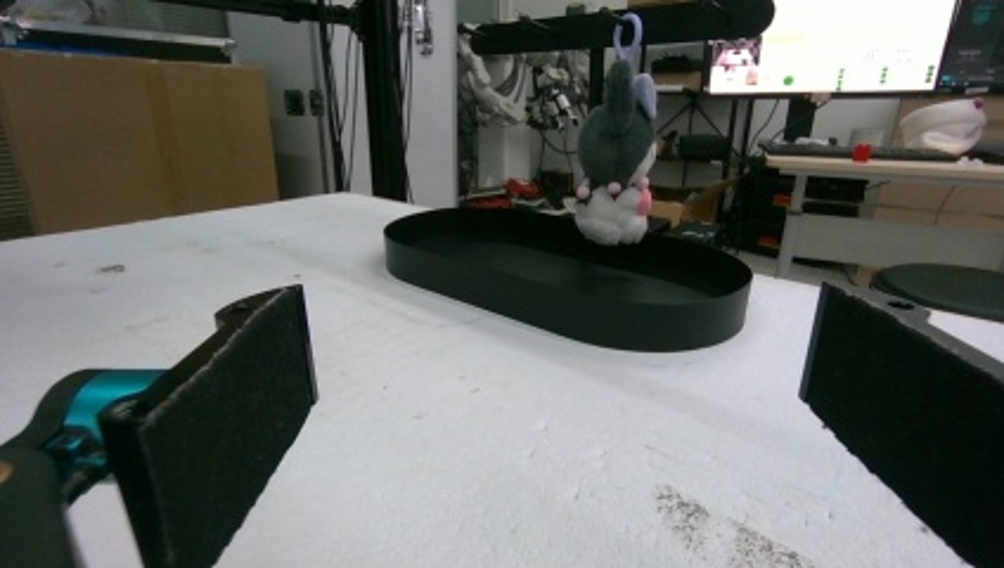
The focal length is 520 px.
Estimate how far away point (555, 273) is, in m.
0.418
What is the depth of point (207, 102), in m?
1.764
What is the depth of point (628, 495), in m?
0.184
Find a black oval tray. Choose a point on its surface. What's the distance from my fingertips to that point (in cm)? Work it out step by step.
Where the fingertips would meet: at (542, 313), depth ≈ 11.2 cm
Black oval tray: at (569, 299), depth ≈ 29.8 cm
Ahead = object depth - fingertip depth = 29.8 - 11.2 = 18.6 cm
Right of the fingertips ≈ 3.0 cm
Down from the fingertips ≈ 0.3 cm
Distance = √(ahead² + right² + down²) = √(18.6² + 3.0² + 0.3²) = 18.8 cm
